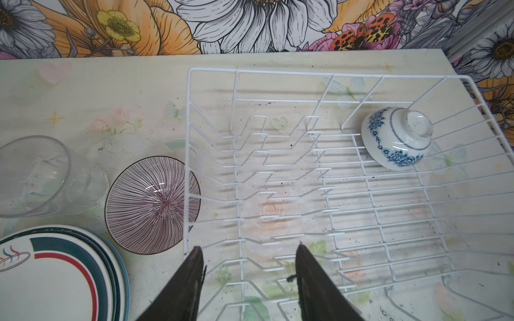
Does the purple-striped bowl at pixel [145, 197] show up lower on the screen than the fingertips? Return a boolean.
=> False.
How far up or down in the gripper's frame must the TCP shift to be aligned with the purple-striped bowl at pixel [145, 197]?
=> 8.6 centimetres down.
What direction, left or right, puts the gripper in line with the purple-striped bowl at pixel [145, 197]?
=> Left.
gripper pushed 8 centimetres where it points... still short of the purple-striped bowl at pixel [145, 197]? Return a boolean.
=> True
